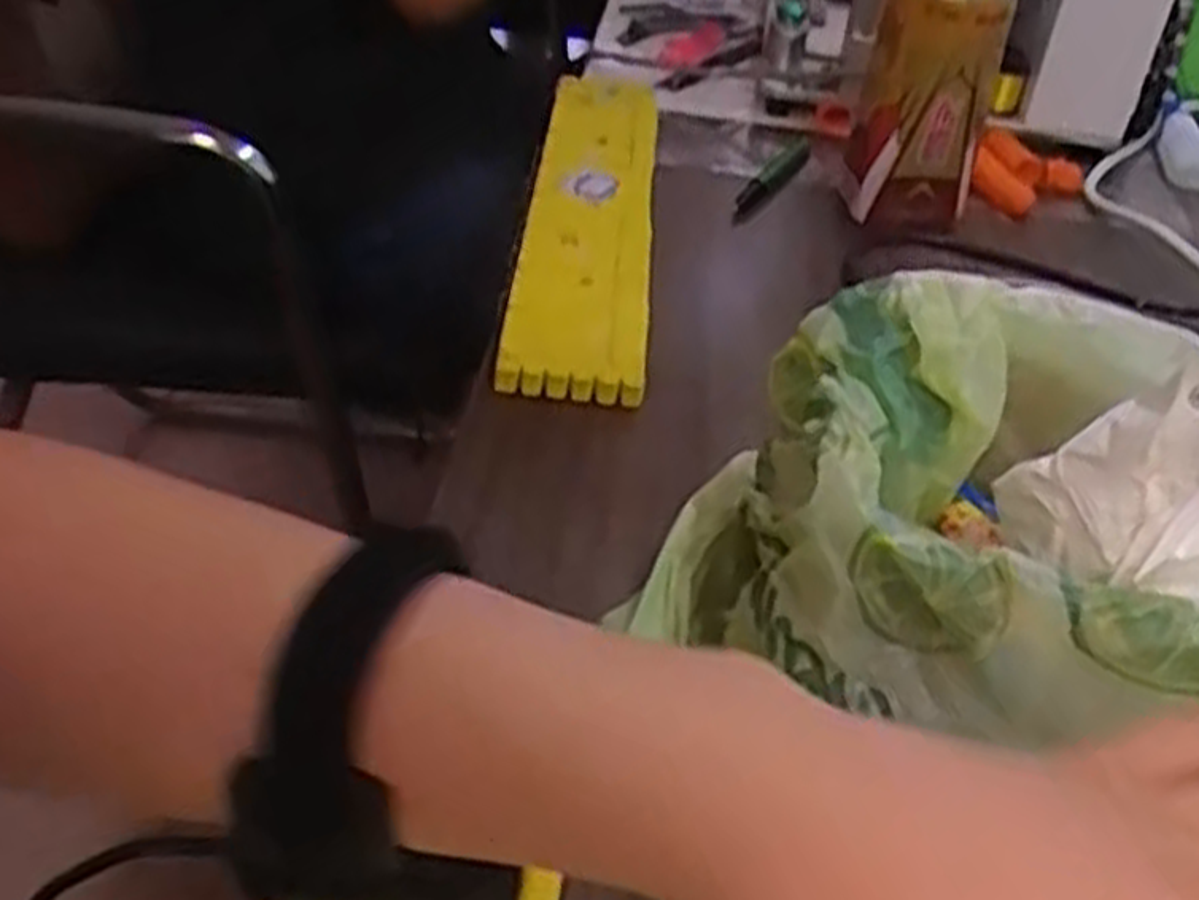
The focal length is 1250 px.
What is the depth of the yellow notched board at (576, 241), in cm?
70.9
